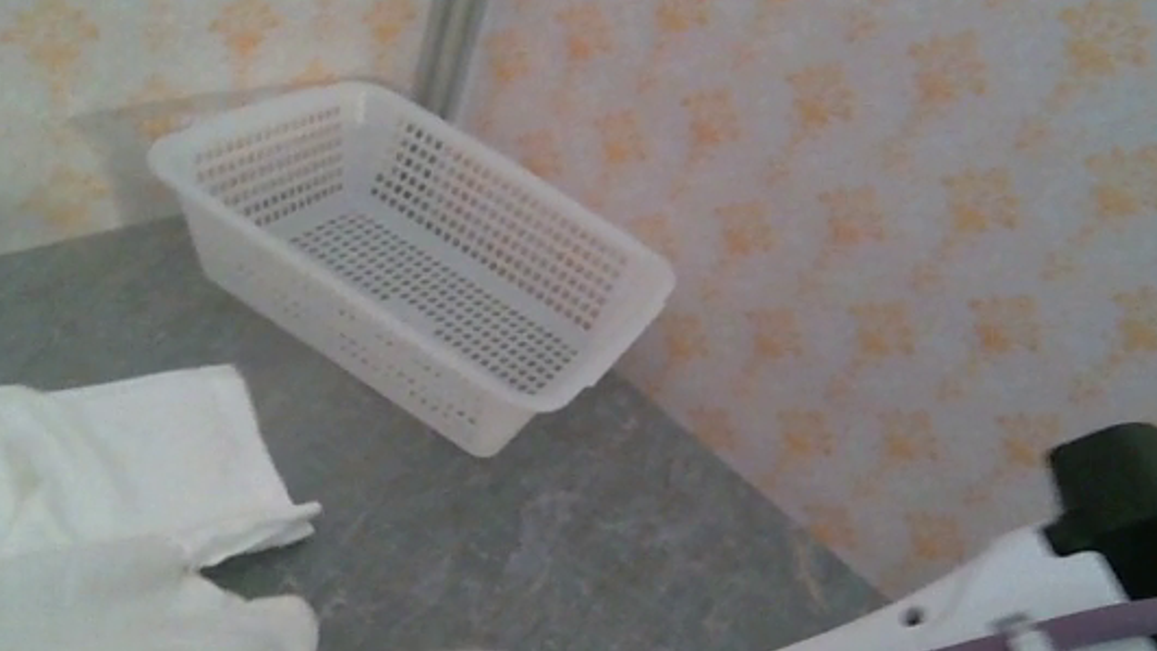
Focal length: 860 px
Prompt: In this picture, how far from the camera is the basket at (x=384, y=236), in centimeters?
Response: 78.6 centimeters

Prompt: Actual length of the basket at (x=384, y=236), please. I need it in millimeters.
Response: 349 millimeters

